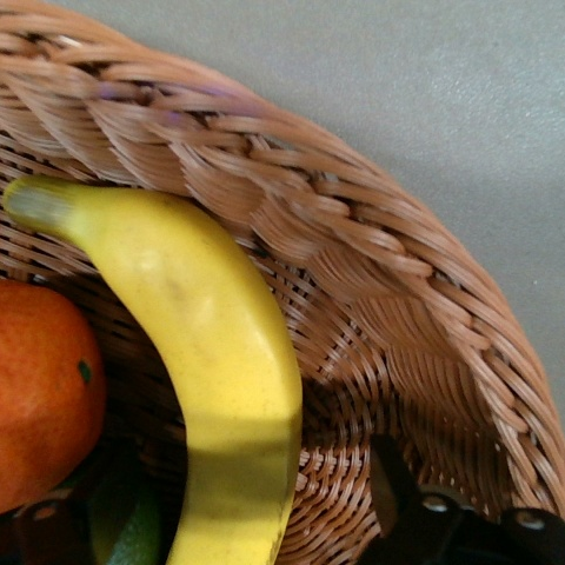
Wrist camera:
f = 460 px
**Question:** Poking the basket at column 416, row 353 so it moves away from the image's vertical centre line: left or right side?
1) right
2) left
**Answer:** 2

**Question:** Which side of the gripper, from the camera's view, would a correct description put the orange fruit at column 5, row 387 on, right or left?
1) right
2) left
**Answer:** 2

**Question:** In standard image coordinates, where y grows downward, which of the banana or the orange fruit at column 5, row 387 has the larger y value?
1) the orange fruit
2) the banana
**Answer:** 1

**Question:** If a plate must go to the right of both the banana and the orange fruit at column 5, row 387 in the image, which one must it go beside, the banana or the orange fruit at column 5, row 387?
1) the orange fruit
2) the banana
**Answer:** 2

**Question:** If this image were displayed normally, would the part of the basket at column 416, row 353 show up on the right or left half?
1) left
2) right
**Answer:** 2

